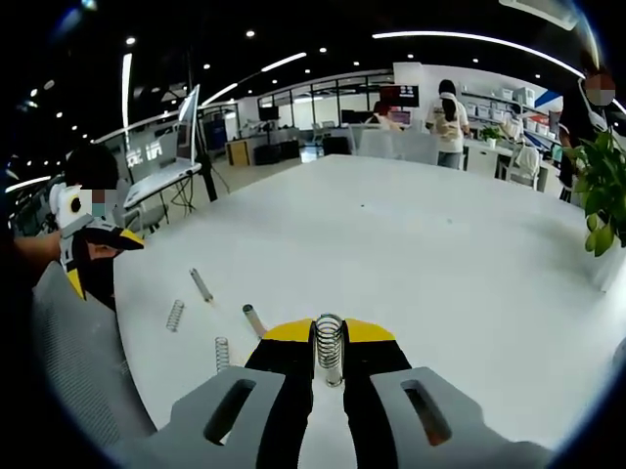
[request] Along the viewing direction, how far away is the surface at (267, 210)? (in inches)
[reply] 21.4 in.
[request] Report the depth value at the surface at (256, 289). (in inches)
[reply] 11.5 in.
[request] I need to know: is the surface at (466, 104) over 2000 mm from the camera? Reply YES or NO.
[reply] YES.
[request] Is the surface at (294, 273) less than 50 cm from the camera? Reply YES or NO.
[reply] YES.
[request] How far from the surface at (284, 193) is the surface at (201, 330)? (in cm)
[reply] 49.3 cm.
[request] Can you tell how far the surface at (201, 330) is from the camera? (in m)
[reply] 0.223 m.
